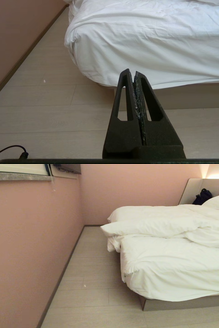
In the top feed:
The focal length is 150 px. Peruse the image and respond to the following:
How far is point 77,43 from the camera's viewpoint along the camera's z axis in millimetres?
605

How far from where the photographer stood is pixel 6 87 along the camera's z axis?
1191mm

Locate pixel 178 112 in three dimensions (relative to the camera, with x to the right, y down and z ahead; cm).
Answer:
(43.4, 19.1, 90.1)

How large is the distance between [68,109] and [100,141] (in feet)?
1.049

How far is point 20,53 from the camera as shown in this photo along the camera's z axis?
1.398 metres

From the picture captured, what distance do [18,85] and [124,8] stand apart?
0.995 m

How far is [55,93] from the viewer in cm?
110.2

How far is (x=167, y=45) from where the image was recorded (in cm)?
56.0

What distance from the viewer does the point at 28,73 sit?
50.71 inches

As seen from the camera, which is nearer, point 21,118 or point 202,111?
point 202,111

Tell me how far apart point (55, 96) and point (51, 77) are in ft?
0.707

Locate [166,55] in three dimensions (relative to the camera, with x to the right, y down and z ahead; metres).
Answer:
(0.232, -0.109, 0.582)

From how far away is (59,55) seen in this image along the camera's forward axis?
57.65 inches

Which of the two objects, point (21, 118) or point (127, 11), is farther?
point (21, 118)

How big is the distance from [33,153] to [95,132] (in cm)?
32.8

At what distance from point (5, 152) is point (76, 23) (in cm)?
75.4

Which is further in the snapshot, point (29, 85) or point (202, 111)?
point (29, 85)

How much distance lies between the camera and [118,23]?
22.51 inches

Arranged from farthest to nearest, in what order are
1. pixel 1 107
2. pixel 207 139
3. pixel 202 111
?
pixel 1 107 → pixel 202 111 → pixel 207 139

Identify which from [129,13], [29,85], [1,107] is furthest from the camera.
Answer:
[29,85]

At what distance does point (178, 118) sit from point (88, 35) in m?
0.704

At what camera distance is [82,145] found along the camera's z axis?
79.9 centimetres

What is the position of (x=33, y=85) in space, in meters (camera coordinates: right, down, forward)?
(-0.573, 0.030, 1.174)
